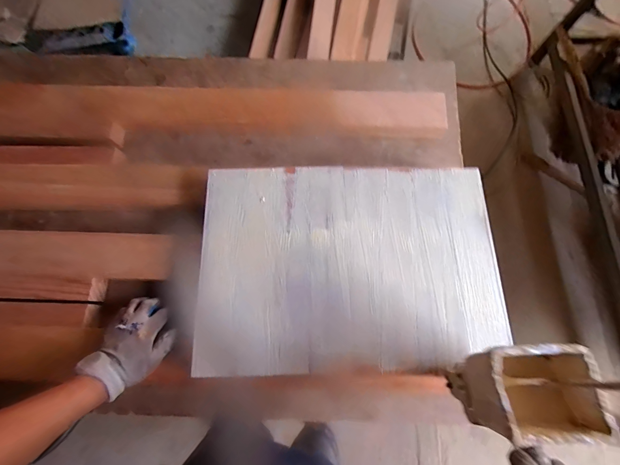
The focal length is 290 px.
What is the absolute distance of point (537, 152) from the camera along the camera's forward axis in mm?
1479

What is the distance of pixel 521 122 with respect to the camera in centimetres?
147.9

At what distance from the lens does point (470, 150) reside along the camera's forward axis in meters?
1.606

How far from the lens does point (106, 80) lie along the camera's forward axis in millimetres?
785

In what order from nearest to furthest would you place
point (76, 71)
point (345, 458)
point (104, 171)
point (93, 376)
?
point (93, 376), point (104, 171), point (76, 71), point (345, 458)

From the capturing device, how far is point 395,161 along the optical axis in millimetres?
704

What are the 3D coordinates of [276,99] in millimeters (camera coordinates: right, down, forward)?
(-80, -314, 695)

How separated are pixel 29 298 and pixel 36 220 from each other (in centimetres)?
18.6

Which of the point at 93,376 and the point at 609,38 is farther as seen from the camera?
the point at 609,38

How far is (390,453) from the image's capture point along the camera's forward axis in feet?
3.874

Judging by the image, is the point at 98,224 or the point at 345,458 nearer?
the point at 98,224

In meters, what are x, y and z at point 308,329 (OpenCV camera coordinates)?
(-0.002, 0.167, 0.510)

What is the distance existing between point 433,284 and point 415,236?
0.090 metres

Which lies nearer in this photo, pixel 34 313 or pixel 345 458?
pixel 34 313

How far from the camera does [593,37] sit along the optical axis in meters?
1.447

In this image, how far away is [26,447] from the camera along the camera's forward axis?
0.347 meters

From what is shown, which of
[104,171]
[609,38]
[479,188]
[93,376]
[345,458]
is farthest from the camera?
[609,38]

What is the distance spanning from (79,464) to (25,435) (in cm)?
113.6

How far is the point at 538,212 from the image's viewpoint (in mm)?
1470

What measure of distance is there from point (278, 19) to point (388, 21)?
21.30 inches

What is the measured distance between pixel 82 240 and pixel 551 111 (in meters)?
1.921

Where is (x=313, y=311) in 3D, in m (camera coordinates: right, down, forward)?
(0.007, 0.139, 0.518)

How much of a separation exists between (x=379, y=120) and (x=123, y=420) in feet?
4.829
